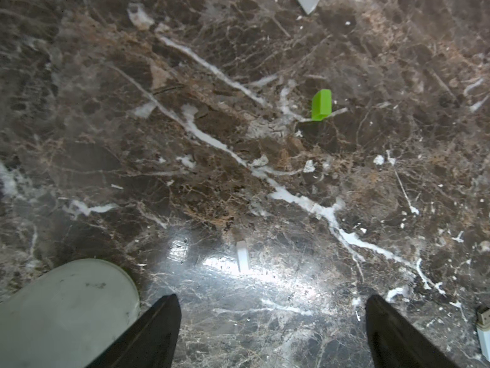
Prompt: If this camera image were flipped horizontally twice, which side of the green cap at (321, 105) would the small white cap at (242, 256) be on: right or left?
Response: Left.

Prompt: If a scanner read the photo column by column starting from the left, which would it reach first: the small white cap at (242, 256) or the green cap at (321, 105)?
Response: The small white cap.

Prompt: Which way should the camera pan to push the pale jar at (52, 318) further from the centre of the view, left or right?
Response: Right.

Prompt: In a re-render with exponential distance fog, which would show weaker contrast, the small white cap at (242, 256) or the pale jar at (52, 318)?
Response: The small white cap.

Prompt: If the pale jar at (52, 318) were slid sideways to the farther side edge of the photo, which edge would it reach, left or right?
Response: Right.

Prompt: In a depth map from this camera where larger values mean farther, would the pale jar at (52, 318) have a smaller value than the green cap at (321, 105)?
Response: Yes.

